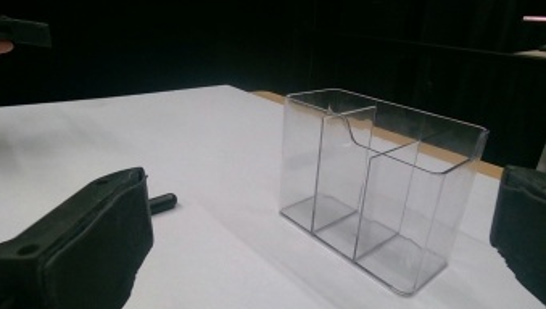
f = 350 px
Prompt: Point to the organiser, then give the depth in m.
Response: column 379, row 182, 0.206m

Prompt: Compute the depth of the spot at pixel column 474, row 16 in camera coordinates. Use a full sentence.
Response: The range from the camera to the spot at pixel column 474, row 16 is 1.694m.

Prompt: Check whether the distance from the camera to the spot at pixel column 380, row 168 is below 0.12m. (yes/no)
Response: No

